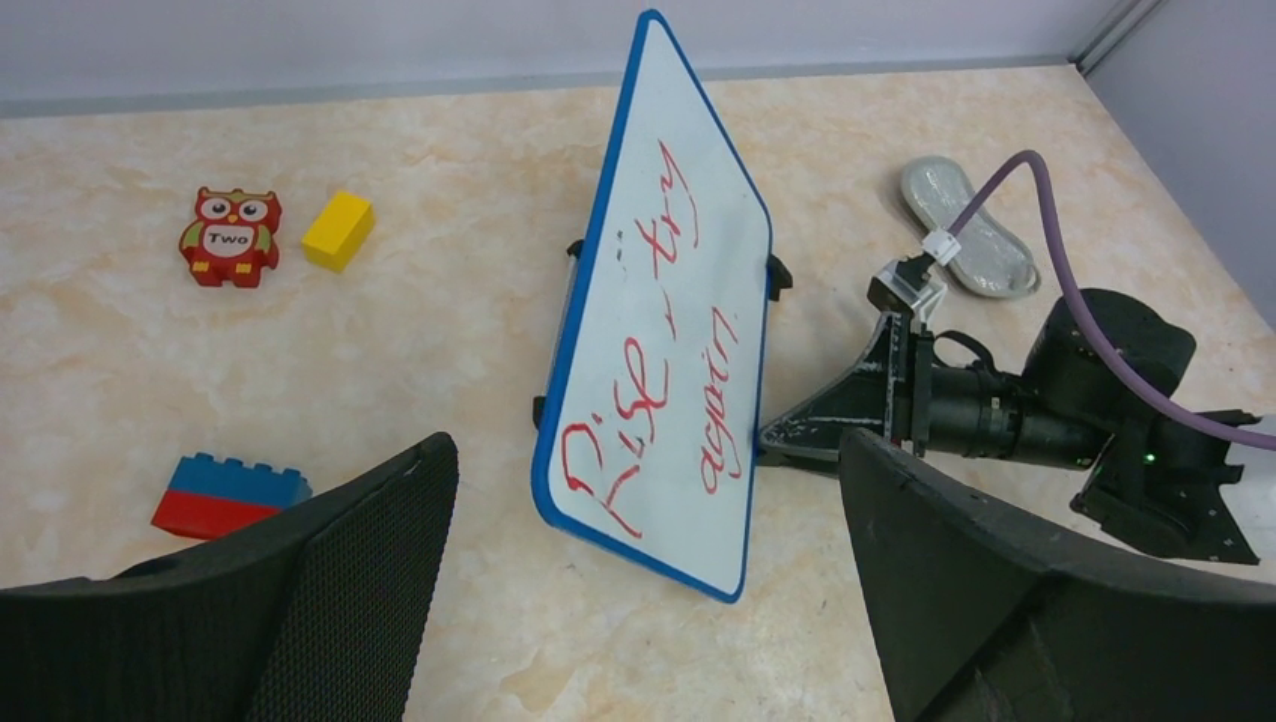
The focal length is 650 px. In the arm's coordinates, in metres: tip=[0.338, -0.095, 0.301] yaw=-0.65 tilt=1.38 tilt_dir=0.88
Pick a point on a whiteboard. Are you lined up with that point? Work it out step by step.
Whiteboard: at (649, 421)
Spot straight below the gripper: (553, 617)
Gap right in the picture ~ 0.030 m
Gap up in the picture ~ 0.070 m
Picture right, in the arm's axes = (cos(yaw), sin(yaw)) = (cos(-0.65), sin(-0.65)) = (0.796, -0.605)
Picture up, in the arm's axes = (-sin(yaw), cos(yaw)) = (0.605, 0.796)
Move = gap right * picture right + gap up * picture up = 0.030 * (0.796, -0.605) + 0.070 * (0.605, 0.796) = (0.066, 0.038) m
Target = tip + move = (0.338, -0.095) + (0.066, 0.038) = (0.404, -0.057) m
Distance to move = sqrt(0.066**2 + 0.038**2) = 0.076 m
Lined up (within 0.02 m)? 0.076 >= 0.02, so no
